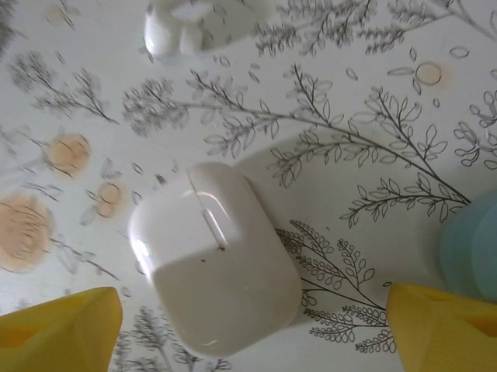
Is the glossy cream charging case at (216, 263) too wide to grasp if the fingers open to 100 millimetres? Answer in JSON. Answer: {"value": false}
For horizontal centring in the photo, must the white earbud travel left or right? Answer in JSON. Answer: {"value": "right"}
As the frame is displayed, does the glossy cream charging case at (216, 263) sit down or up from the white earbud? Answer in JSON. Answer: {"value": "down"}
